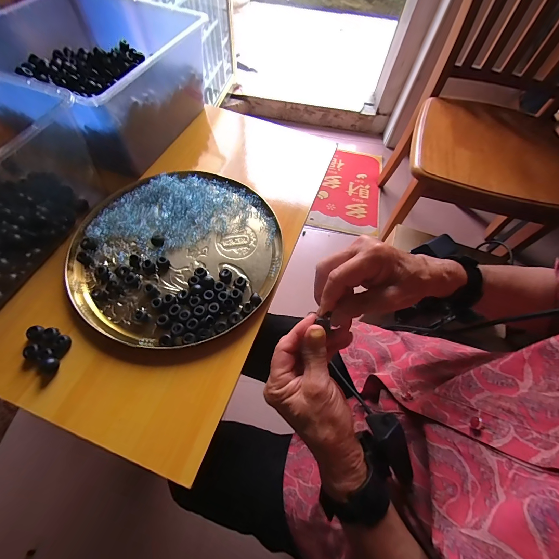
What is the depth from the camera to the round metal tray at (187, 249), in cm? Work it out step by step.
Opposite edges: (65, 260), (282, 260)
Physical size across the view ≈ 31.8 cm
Size in pixels = 282 − 65 = 217 px
Focal length ≈ 270 px
Depth = focal length × physical size ÷ size in pixels = 270 × 31.8 ÷ 217 = 39.6 cm
